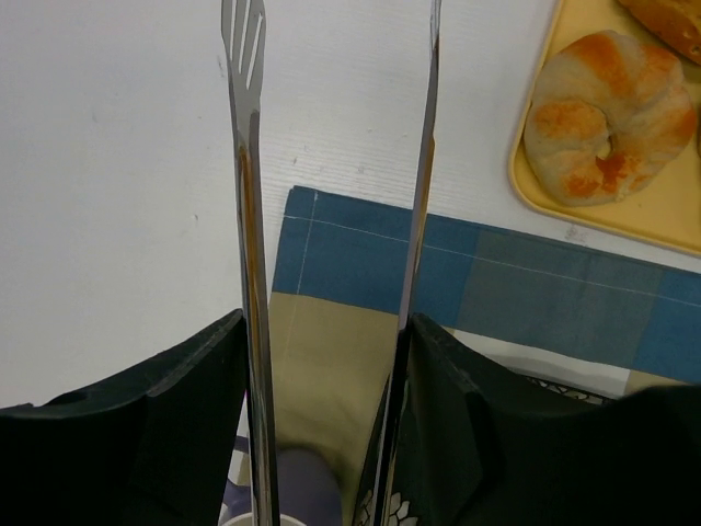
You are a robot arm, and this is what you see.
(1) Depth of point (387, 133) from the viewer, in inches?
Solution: 12.5 inches
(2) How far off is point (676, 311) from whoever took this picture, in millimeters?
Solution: 313 millimeters
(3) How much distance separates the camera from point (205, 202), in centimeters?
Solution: 33.3 centimeters
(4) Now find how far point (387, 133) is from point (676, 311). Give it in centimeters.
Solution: 25.2 centimeters
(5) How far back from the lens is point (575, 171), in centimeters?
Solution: 27.9 centimeters
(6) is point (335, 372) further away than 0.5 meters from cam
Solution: no
